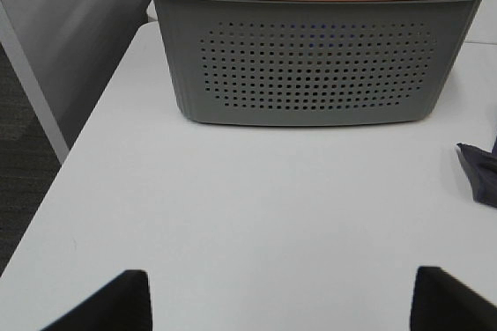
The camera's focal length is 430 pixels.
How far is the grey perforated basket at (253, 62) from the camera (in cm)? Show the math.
Physical size: about 31.9 cm
Opposite edges: (167, 58), (452, 62)
Size in the image = sqrt((452 - 167)^2 + (62 - 58)^2) = 285 px
Distance from the camera = focal length * physical size / size in the image = 430 * 31.9 / 285 = 48.1 cm
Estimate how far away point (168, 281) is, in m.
0.401
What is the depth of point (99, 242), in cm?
42.8
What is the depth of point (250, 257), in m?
0.421
